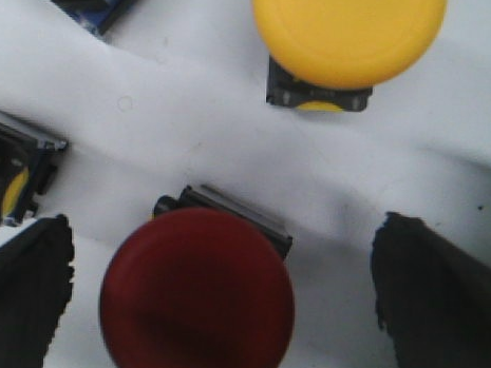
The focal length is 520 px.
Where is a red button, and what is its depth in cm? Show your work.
Location: (196, 301)
Edges: (100, 307), (293, 307)
Span in the image = 293 - 100 = 193 px
Real span ~ 3.8 cm
Distance = focal length * real span / span in the image = 520 * 3.8 / 193 = 10.2 cm
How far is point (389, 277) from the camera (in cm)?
12.0
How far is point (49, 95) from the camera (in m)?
0.182
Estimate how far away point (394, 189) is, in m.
0.172
